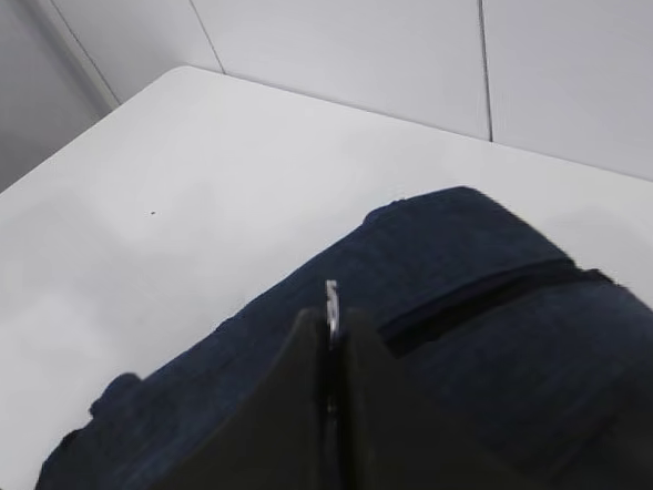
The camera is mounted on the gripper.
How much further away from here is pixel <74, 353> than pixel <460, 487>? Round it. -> It's 0.42 m farther away.
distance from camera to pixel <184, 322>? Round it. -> 0.46 m from the camera.
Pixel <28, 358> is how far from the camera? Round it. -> Depth: 0.49 m.
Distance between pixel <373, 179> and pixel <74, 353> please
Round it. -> I'd say 0.31 m.
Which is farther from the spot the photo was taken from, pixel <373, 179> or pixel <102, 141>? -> Pixel <102, 141> sits farther back.
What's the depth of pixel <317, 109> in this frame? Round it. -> Roughly 0.63 m.
